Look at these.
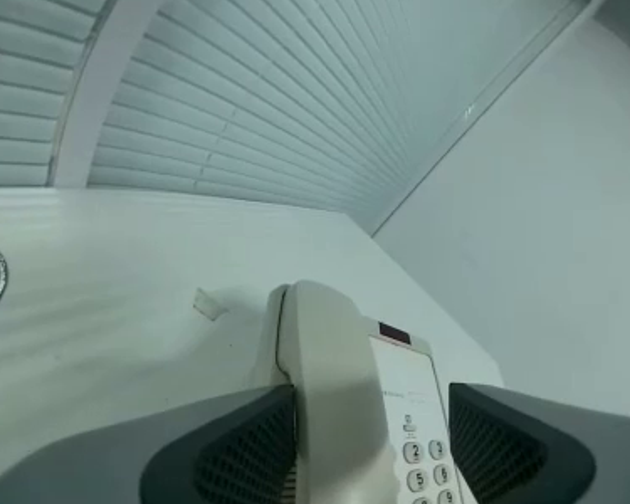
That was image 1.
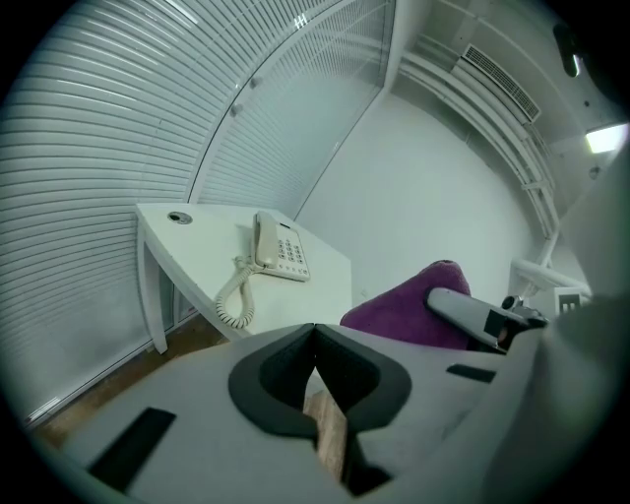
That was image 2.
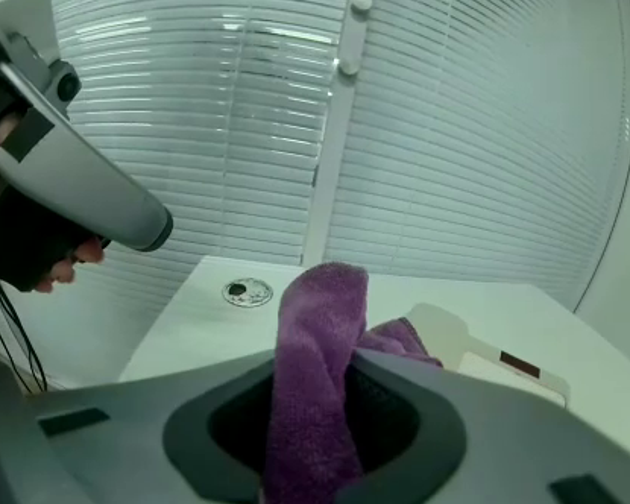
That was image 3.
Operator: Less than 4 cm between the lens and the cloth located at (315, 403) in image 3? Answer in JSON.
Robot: {"value": false}
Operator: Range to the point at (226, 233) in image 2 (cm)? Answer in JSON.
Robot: {"value_cm": 39.7}
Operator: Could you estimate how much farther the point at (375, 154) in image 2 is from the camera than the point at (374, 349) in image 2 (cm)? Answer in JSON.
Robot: {"value_cm": 117.0}
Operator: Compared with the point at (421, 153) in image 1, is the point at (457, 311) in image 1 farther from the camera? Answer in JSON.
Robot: {"value": true}
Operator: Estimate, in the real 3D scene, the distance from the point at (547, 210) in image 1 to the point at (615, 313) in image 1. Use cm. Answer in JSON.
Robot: {"value_cm": 64.3}
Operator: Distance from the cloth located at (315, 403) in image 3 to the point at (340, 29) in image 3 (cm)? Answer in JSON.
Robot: {"value_cm": 44.5}
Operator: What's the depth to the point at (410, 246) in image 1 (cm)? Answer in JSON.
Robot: {"value_cm": 112.2}
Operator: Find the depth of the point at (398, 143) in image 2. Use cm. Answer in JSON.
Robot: {"value_cm": 117.1}
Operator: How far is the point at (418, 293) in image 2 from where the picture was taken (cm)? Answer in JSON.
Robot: {"value_cm": 12.5}
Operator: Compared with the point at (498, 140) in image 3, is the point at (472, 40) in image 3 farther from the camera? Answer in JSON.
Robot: {"value": false}
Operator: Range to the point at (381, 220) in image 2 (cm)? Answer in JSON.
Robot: {"value_cm": 135.1}
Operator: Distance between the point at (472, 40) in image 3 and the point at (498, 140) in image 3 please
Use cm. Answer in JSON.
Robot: {"value_cm": 20.9}
